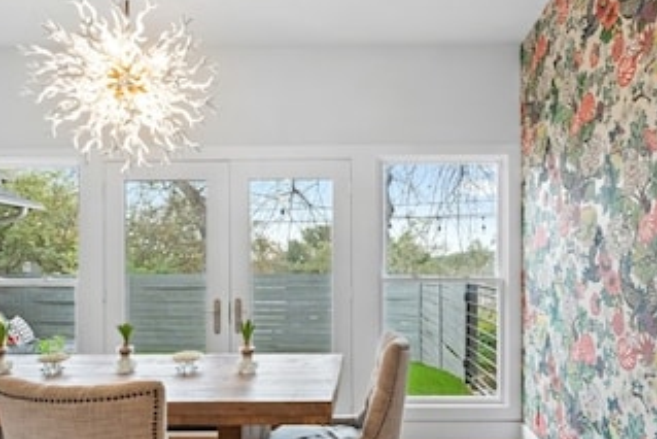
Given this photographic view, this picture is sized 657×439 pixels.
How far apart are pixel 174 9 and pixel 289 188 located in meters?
1.33

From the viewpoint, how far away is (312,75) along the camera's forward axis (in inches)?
166

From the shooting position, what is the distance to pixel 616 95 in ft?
7.89

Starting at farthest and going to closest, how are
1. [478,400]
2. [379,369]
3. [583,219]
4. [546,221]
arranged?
[478,400], [546,221], [583,219], [379,369]

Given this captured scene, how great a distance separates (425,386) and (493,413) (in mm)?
505

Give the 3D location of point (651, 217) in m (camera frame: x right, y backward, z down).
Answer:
(1.17, -2.04, 0.00)

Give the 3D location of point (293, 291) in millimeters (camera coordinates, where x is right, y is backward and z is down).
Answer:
(-235, -4204, 527)

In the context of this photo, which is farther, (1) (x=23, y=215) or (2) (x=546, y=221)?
(1) (x=23, y=215)

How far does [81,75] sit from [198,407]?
1.55 meters

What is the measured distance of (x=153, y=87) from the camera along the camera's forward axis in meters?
2.60

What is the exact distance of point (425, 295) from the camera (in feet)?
13.7

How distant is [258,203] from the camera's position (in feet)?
14.0

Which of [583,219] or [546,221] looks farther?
[546,221]

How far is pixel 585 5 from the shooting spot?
283 cm

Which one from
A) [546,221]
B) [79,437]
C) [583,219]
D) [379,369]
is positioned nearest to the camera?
[79,437]

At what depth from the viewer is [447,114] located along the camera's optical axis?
4124 millimetres

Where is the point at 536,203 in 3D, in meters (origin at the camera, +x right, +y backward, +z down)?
(1.32, -3.64, -0.09)

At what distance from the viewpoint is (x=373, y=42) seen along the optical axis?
162 inches

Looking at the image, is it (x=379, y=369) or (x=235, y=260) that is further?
(x=235, y=260)

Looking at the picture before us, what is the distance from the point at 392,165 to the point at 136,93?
2108mm

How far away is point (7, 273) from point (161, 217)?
48.2 inches

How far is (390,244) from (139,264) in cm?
180

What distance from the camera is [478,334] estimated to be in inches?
163
